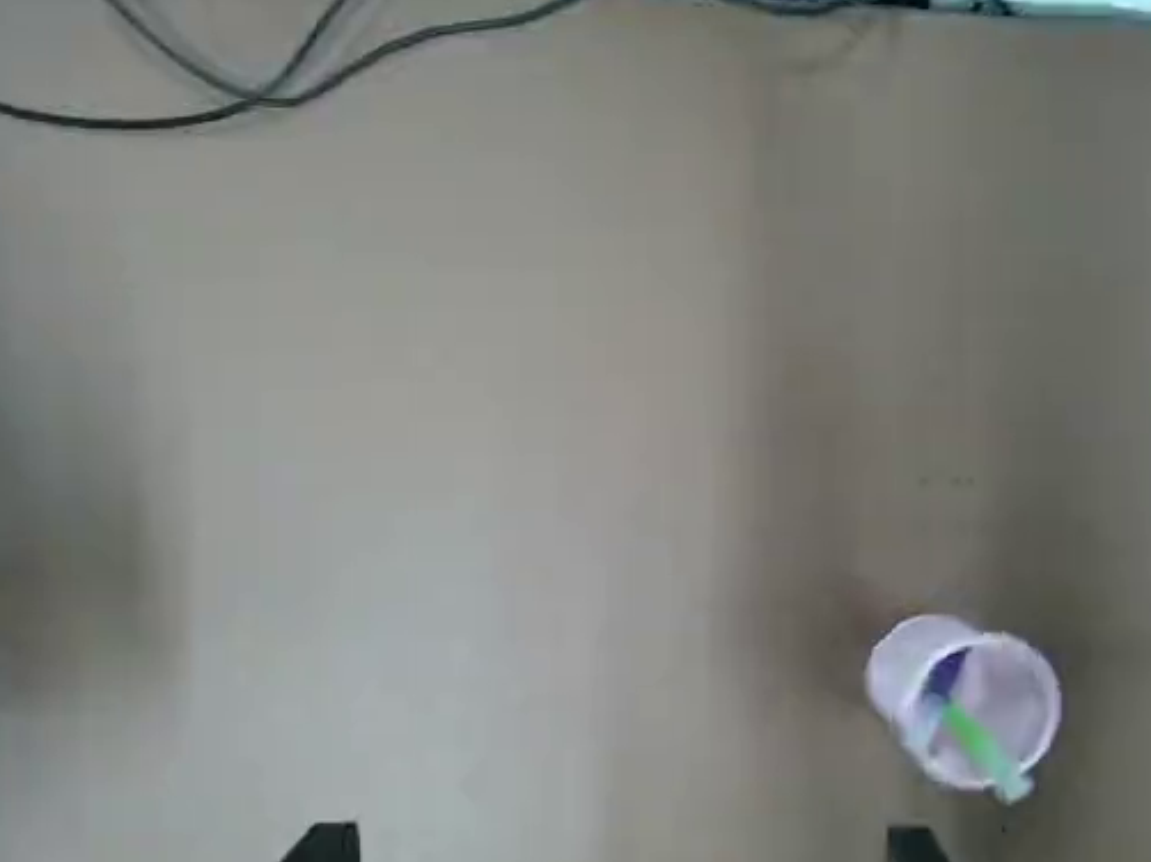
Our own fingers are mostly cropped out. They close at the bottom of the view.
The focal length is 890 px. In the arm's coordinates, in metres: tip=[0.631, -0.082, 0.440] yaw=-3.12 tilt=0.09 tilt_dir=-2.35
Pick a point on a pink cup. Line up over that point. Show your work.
Pink cup: pixel (1021, 691)
Where the gripper would land: (634, 583)
Error right in the picture ≈ 0.232 m
Error up in the picture ≈ -0.060 m
Picture right, in the arm's axes = (cos(yaw), sin(yaw)) = (cos(-3.12), sin(-3.12)) = (-1.000, -0.022)
Picture up, in the arm's axes = (-sin(yaw), cos(yaw)) = (0.022, -1.000)
Move = error right · picture right + error up · picture up = 0.232 · (-1.000, -0.022) + (-0.060) · (0.022, -1.000) = (-0.233, 0.055) m
New position = tip + move = (0.631, -0.082) + (-0.233, 0.055) = (0.398, -0.027) m
Distance to move = √((-0.233)² + 0.055²) = 0.239 m
Already lined up (within 0.02 m)? 0.239 ≥ 0.02, so no
